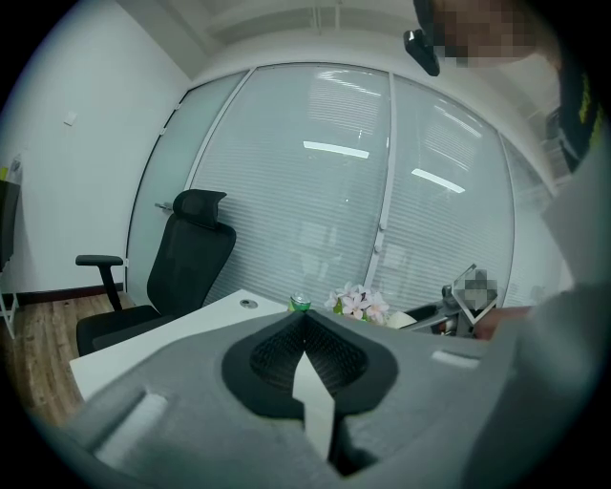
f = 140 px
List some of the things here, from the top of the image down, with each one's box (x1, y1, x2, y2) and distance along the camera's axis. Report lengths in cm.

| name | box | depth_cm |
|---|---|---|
| pink flower bouquet | [325, 283, 389, 326] | 33.2 |
| green can | [288, 292, 311, 311] | 40.1 |

